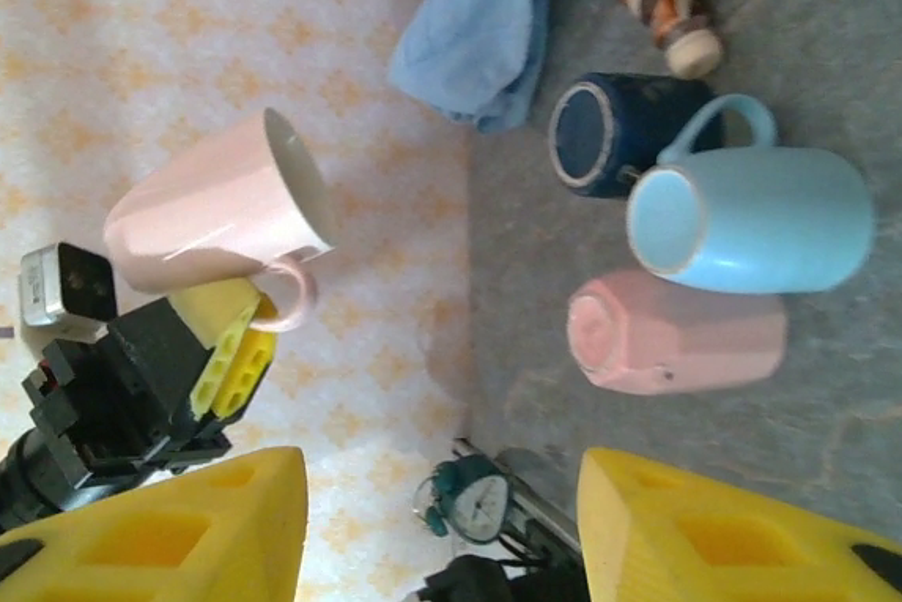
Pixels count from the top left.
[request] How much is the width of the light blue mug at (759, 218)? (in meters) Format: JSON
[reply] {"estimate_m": 0.120}
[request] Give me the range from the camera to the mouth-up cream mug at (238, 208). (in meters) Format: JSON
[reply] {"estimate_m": 0.289}
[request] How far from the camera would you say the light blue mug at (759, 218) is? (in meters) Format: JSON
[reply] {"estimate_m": 0.295}
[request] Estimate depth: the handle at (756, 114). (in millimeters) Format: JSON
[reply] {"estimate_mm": 364}
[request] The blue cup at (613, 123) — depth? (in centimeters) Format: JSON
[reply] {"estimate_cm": 38.3}
